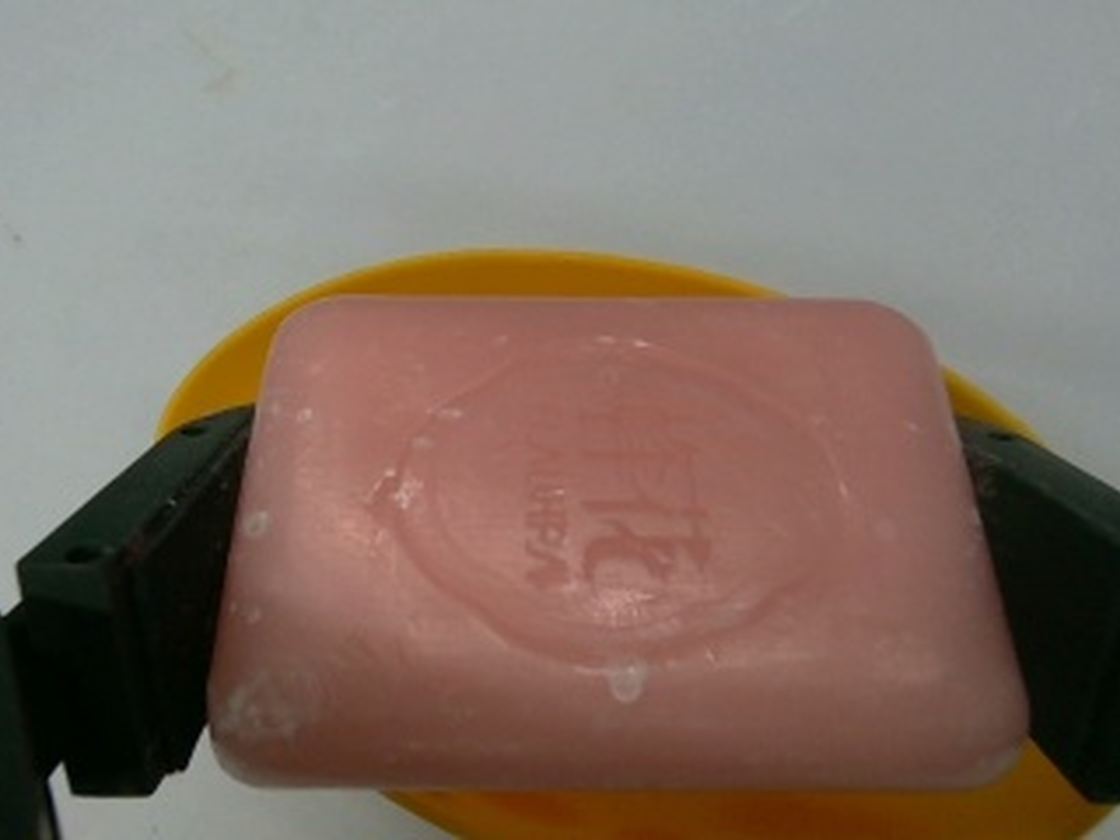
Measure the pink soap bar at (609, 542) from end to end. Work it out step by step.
True size ~ 7.4 cm
Endpoints: (236, 542), (981, 542)
Size in pixels = 981 - 236 = 745 px
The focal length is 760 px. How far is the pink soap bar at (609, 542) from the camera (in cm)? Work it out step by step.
Distance = focal length * true size / size in pixels = 760 * 7.4 / 745 = 7.5 cm
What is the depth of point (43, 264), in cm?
20.0
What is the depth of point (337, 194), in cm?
19.3
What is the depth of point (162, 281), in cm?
19.2
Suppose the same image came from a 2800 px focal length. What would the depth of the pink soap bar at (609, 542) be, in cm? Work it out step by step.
Distance = focal length * true size / size in pixels = 2800 * 7.4 / 745 = 27.8 cm
